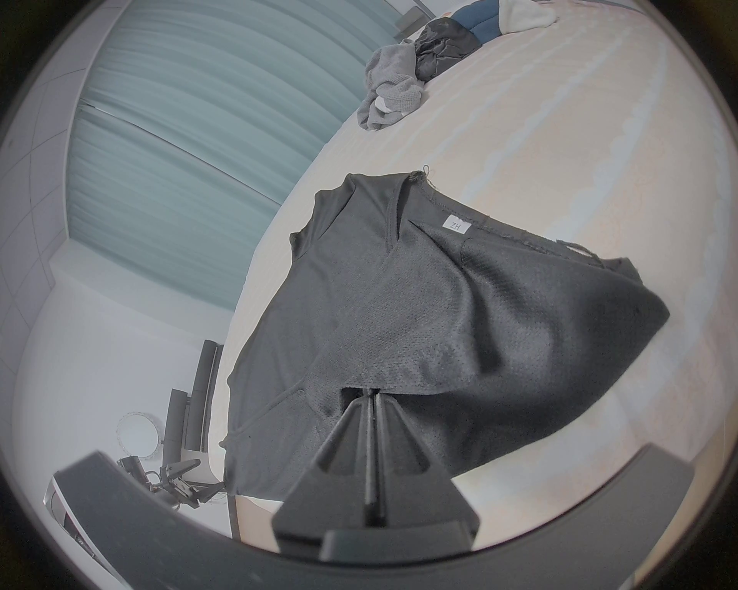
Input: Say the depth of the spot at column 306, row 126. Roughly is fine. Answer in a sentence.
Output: From where the picture was taken, the spot at column 306, row 126 is about 42 inches away.
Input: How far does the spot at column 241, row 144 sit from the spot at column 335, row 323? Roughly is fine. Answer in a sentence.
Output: distance from the spot at column 335, row 323 to the spot at column 241, row 144 is roughly 65 inches
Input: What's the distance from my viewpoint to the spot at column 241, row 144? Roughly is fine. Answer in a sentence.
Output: In this image, the depth of the spot at column 241, row 144 is roughly 41 inches.
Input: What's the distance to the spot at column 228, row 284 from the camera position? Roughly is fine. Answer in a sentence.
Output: In this image, the depth of the spot at column 228, row 284 is roughly 80 inches.
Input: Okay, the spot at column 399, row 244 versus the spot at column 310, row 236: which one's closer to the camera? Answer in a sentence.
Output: Between the spot at column 399, row 244 and the spot at column 310, row 236, the lens is nearest to the spot at column 399, row 244.
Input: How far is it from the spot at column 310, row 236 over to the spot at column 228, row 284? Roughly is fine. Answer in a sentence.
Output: The spot at column 228, row 284 lies at a distance from the spot at column 310, row 236 of about 90 inches.
